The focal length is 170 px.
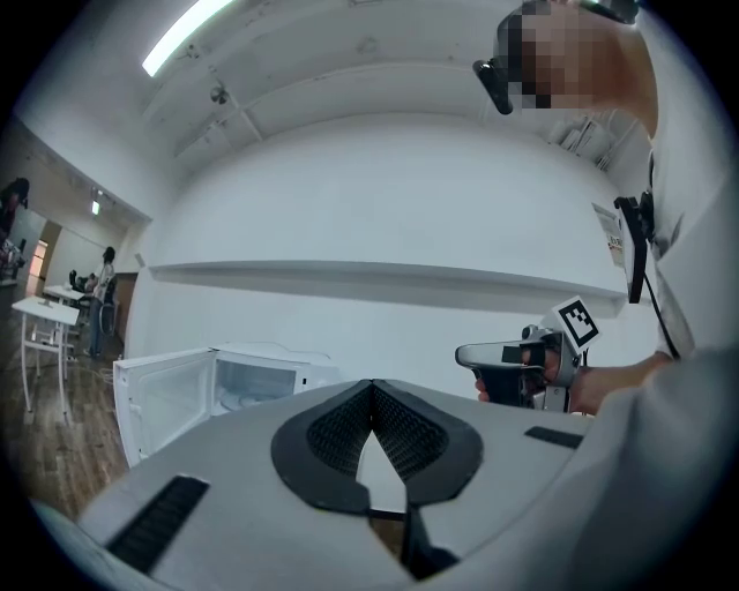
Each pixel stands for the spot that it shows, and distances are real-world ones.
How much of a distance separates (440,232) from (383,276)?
0.373 meters

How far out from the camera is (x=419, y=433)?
0.212 ft

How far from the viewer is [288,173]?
1.102 meters

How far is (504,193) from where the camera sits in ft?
2.660

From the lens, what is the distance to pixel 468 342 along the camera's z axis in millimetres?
801

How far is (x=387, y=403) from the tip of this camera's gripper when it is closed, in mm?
22

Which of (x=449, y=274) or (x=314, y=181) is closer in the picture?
(x=449, y=274)

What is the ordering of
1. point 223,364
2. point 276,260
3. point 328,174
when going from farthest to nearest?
point 328,174 > point 276,260 > point 223,364

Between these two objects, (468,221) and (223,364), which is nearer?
(223,364)

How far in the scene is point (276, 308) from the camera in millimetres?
1001

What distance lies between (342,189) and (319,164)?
392 millimetres

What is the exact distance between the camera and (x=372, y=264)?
0.839m

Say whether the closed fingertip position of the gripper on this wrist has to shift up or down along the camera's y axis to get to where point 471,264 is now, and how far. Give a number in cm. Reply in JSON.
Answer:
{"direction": "up", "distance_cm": 19.6}

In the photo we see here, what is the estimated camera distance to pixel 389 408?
87 millimetres

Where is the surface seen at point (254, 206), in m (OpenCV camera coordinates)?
(-0.860, -0.663, 1.064)

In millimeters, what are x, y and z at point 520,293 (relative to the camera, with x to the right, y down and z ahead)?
(846, -9, 811)

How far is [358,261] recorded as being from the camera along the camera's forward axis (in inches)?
32.27

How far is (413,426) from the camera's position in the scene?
0.069 m

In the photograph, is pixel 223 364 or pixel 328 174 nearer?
pixel 223 364

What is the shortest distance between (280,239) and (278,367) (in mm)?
737

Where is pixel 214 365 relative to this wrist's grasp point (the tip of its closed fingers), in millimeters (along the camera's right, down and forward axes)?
(-526, 179, 328)

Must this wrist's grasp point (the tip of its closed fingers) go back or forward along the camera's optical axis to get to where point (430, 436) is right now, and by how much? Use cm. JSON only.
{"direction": "back", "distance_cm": 5.1}

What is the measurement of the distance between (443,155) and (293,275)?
1286mm

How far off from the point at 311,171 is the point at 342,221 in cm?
58.9

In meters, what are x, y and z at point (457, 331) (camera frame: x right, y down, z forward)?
(0.442, 0.186, 0.821)

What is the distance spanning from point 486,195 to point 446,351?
911mm

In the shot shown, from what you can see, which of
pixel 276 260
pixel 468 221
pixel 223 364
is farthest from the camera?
pixel 276 260
